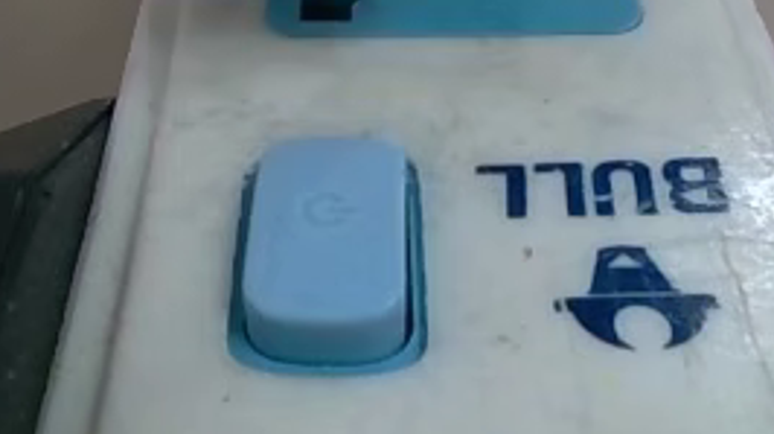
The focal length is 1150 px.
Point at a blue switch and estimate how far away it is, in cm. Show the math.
Position in the image: (330, 243)
Edge pixels: (237, 254), (411, 254)
Size in pixels = 411 - 237 = 174 px
Actual size ≈ 1.1 cm
Distance from the camera = focal length × actual size / size in pixels = 1150 × 1.1 / 174 = 7.3 cm
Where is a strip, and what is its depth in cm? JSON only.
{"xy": [568, 318], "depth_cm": 7.5}
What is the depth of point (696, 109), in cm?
9.0
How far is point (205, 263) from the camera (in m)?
0.078
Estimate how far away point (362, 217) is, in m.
0.078
